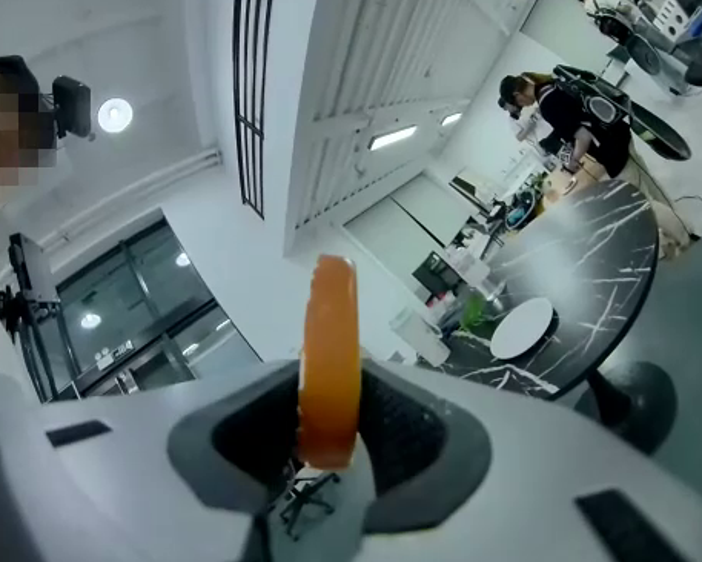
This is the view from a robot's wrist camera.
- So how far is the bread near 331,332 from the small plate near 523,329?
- around 50 centimeters
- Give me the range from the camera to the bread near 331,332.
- around 9 centimeters
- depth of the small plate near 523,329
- around 43 centimeters
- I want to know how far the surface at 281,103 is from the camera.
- around 155 centimeters
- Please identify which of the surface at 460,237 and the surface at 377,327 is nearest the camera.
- the surface at 377,327
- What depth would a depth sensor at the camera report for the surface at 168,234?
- around 337 centimeters
